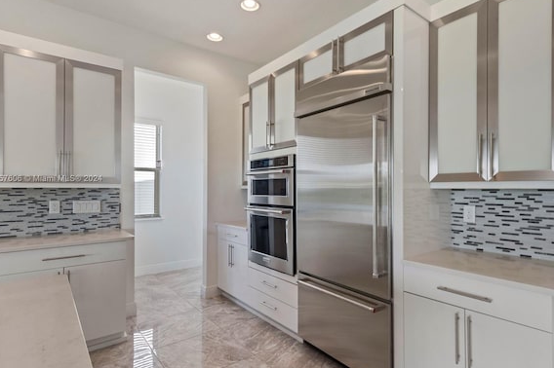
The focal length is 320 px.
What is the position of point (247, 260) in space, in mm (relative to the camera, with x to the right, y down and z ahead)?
(-290, 756, 3197)

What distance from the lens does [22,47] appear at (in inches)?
99.1

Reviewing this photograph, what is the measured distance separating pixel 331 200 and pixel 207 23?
223 cm

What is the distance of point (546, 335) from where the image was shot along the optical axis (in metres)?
1.32

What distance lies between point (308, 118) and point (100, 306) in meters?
2.18

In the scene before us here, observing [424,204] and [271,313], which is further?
[271,313]

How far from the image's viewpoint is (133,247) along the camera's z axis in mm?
3227

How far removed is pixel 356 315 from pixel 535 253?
1.12 metres

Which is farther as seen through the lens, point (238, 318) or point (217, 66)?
point (217, 66)

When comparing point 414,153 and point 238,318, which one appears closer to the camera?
point 414,153

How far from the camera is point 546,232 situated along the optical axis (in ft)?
5.81

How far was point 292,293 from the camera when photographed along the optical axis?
8.60 ft

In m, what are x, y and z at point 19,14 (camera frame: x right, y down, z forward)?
(-2.18, -1.45, 2.80)

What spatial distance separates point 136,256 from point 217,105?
2522 mm

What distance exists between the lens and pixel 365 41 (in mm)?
2050

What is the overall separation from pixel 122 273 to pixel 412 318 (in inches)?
87.1

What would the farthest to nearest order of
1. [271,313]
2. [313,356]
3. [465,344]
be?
[271,313], [313,356], [465,344]

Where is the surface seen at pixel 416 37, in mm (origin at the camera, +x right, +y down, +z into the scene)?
(851, -892, 1899)

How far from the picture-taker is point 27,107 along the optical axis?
2.52 metres

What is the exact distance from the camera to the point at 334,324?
7.23ft

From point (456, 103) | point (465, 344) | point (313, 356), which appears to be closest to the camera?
point (465, 344)

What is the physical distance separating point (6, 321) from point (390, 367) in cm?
183

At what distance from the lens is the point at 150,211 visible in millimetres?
4905
